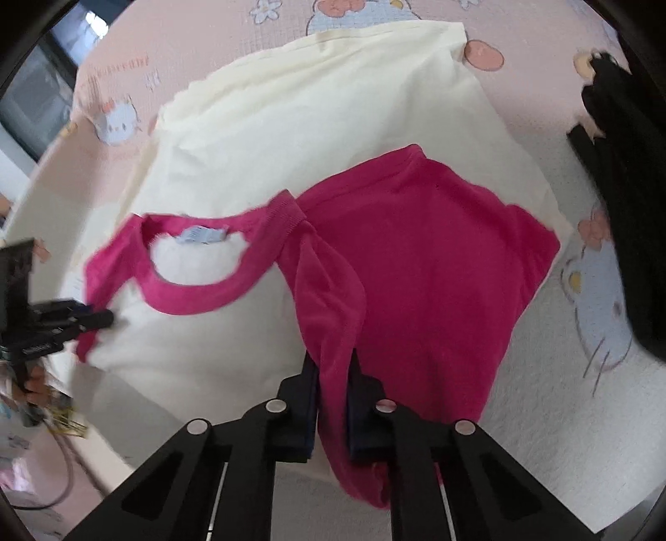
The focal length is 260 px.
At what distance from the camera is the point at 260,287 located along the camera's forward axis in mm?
160

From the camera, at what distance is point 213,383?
0.486ft

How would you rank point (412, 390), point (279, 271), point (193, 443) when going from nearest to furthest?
1. point (193, 443)
2. point (412, 390)
3. point (279, 271)

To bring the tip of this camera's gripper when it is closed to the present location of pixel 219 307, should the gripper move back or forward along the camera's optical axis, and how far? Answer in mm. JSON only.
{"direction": "forward", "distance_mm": 36}

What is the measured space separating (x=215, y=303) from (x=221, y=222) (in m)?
0.07

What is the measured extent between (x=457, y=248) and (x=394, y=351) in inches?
2.66

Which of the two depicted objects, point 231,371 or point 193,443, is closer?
point 193,443

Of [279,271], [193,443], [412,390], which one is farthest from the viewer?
[279,271]

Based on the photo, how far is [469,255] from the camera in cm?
12.8

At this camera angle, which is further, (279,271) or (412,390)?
(279,271)

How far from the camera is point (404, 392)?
11.3 centimetres

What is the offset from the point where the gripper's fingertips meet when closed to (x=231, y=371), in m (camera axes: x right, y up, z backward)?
(-0.065, -0.018, -0.019)

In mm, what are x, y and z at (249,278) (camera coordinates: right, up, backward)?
(-53, 5, -162)

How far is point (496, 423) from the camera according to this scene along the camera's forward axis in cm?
10.2

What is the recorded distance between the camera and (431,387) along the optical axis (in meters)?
0.11

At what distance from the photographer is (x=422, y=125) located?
0.18 metres

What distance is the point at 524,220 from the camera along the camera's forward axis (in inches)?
4.72

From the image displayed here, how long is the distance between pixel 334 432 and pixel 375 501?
0.04m

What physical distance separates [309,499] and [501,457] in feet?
0.37

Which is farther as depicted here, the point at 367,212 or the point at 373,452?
the point at 367,212

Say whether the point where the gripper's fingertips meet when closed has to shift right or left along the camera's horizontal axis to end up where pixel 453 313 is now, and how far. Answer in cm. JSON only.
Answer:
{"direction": "right", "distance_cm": 6.2}

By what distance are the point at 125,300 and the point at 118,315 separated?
19 millimetres

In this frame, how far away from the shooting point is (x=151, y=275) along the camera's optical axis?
19.3 cm

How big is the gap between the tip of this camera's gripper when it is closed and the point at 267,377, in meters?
0.04

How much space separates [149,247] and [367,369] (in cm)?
23.5

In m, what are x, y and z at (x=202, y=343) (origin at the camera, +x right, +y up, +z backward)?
(-0.090, -0.040, -0.160)

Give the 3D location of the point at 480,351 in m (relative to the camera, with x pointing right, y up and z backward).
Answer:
(0.076, -0.033, -0.110)
